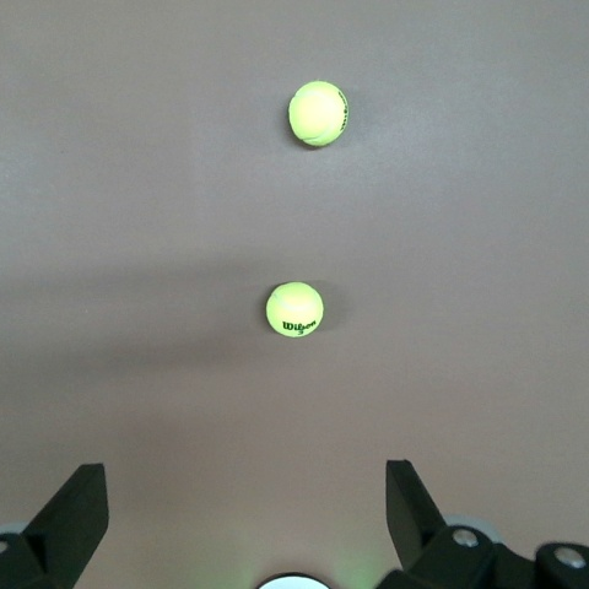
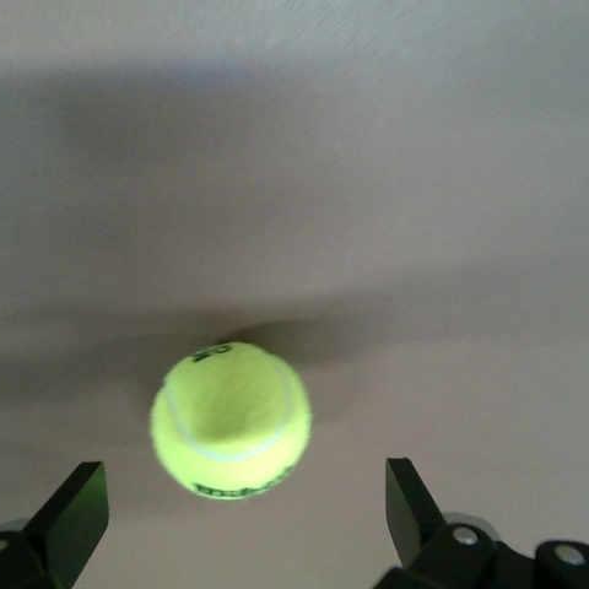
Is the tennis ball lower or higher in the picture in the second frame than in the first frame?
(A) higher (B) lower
B
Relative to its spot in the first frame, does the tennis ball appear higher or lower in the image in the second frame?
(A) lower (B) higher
A
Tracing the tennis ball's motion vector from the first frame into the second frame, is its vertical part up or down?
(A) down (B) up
A
